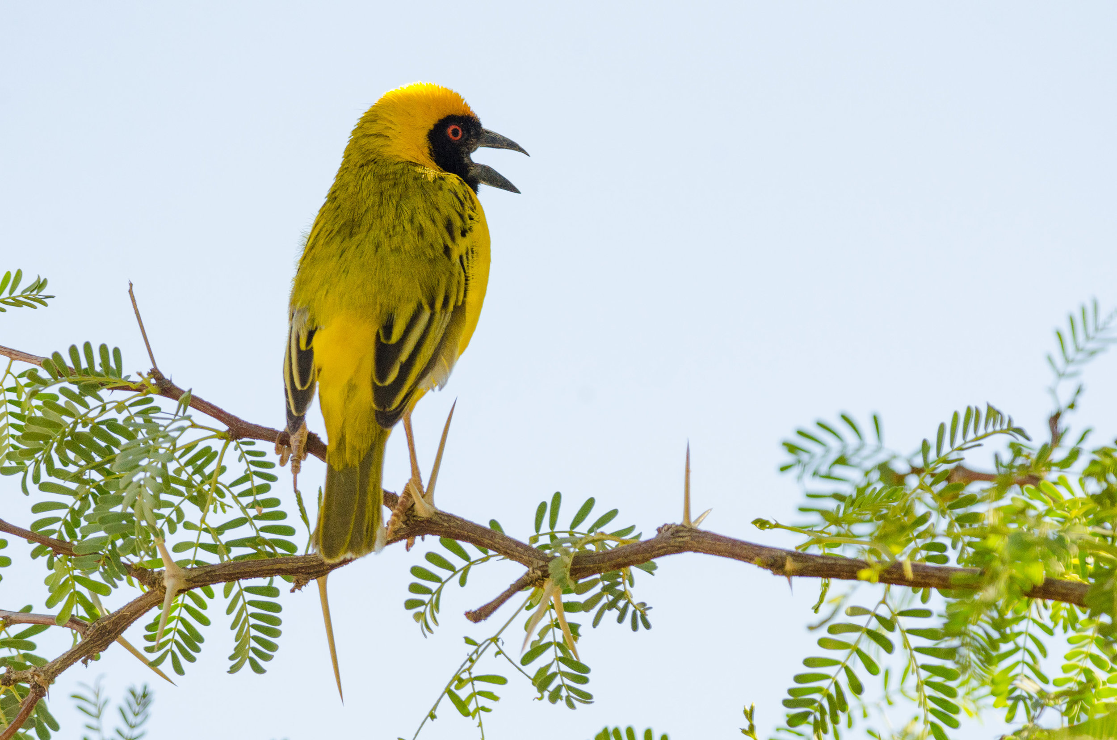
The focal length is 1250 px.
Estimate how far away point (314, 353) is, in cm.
30.3
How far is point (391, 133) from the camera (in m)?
0.40
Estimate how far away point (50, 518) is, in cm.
24.6
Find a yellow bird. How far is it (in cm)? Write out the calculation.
Position in the image: (388, 294)
Edge pixels: (324, 559), (438, 86)
Size in the image = √((438 − 324)² + (559 − 86)²) = 487 px
Actual size ≈ 12.5 cm
Distance = focal length × actual size / size in the image = 1250 × 12.5 / 487 = 32.1 cm
